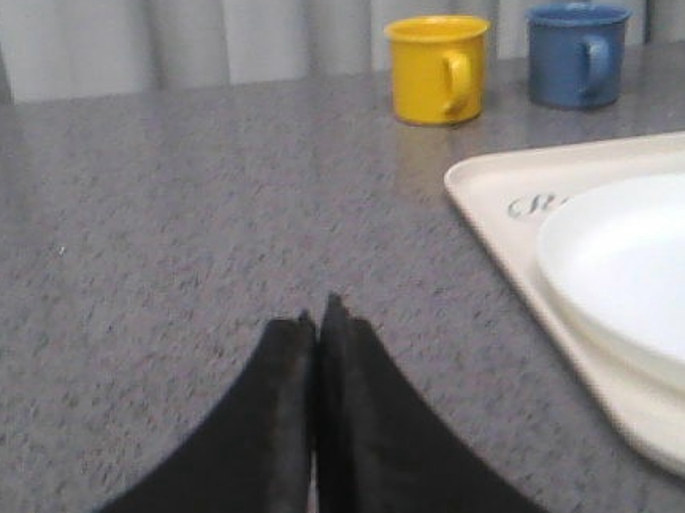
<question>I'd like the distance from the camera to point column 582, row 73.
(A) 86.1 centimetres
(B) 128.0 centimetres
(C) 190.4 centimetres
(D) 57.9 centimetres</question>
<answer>(D) 57.9 centimetres</answer>
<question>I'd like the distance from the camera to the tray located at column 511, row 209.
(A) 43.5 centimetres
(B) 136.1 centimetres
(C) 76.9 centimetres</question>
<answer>(A) 43.5 centimetres</answer>
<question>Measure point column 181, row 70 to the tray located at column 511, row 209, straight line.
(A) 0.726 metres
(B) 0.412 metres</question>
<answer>(B) 0.412 metres</answer>
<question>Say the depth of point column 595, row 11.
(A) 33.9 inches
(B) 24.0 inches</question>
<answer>(B) 24.0 inches</answer>
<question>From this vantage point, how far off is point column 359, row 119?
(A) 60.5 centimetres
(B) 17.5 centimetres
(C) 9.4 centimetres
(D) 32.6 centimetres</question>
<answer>(A) 60.5 centimetres</answer>
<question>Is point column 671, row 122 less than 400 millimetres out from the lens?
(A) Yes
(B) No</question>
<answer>(B) No</answer>
